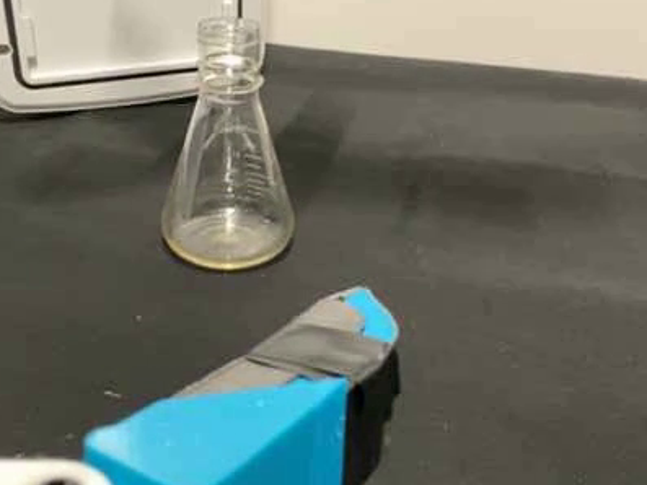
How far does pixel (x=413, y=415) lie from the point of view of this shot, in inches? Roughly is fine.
13 in

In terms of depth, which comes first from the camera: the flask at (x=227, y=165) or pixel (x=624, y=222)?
The flask at (x=227, y=165)

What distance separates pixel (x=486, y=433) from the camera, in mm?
318 mm

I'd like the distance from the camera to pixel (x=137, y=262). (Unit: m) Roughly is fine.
0.42 m

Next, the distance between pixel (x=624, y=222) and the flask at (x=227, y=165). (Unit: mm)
276 mm

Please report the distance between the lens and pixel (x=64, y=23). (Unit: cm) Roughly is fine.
58 cm

